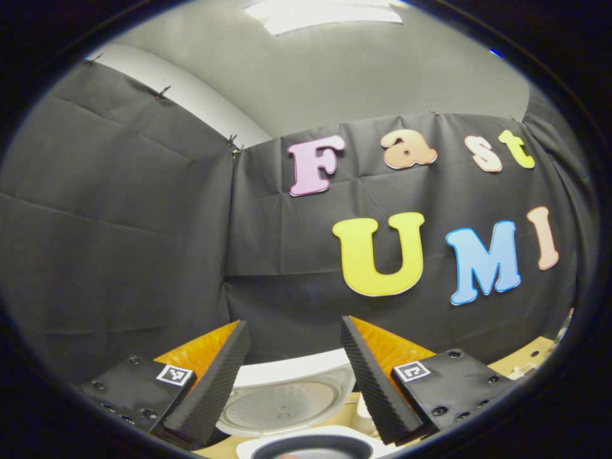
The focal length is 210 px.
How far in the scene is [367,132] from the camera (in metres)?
0.903

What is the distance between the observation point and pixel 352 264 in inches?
28.40

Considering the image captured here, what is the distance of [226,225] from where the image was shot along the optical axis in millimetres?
1038

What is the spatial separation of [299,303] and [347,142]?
881mm

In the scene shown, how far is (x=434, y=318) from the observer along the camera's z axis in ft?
1.836

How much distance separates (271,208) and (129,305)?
0.788 meters

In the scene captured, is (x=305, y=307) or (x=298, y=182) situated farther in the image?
(x=298, y=182)

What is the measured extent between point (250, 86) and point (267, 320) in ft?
8.484

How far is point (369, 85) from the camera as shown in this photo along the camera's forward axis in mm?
1722

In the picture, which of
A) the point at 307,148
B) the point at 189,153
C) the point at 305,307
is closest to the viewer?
the point at 305,307

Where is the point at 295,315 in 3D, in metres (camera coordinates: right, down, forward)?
(-0.037, 0.384, 0.737)

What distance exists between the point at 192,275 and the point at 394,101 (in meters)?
2.886

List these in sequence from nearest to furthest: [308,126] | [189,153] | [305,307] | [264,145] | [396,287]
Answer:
[396,287] < [305,307] < [189,153] < [264,145] < [308,126]

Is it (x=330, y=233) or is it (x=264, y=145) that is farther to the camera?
(x=264, y=145)

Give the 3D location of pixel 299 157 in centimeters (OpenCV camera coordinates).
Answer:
(-2.7, -43.4, 101.6)

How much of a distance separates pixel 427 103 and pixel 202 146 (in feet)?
8.897

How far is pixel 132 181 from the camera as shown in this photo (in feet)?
1.743

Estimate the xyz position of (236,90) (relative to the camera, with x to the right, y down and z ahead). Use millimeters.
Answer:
(-787, -1901, 1802)

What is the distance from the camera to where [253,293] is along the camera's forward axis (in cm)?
83.0

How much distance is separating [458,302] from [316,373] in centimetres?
63.3

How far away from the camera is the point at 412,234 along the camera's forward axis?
0.675 m

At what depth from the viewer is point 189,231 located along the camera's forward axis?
0.781 metres
